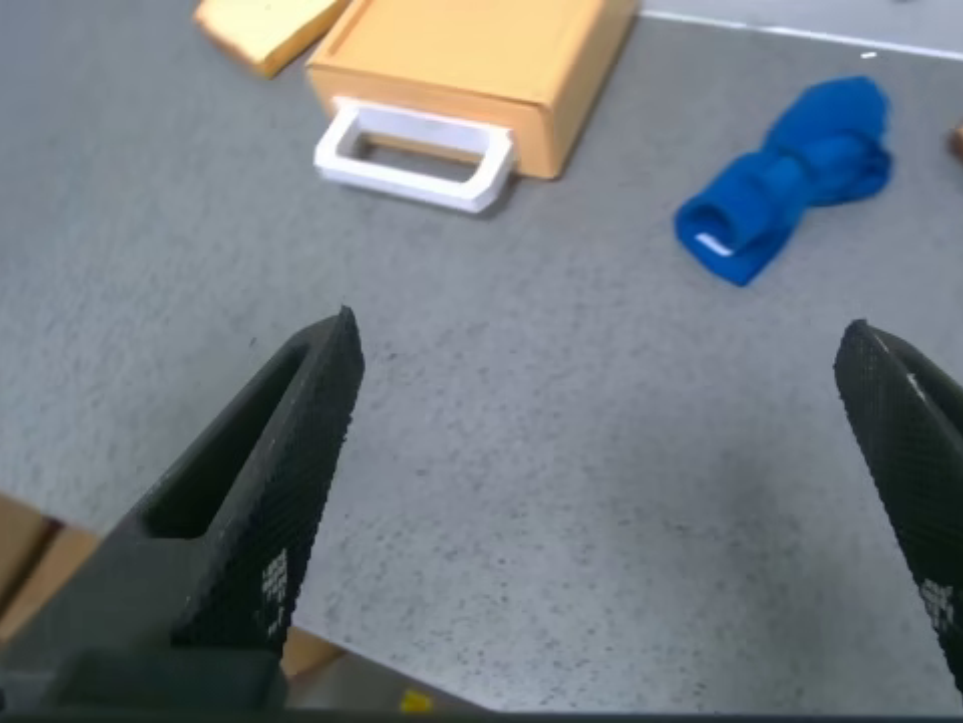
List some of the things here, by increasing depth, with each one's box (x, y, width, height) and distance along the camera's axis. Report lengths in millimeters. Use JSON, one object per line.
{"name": "blue cloth", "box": [674, 76, 217, 209], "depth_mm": 430}
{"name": "wooden box", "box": [307, 0, 331, 179], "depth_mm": 456}

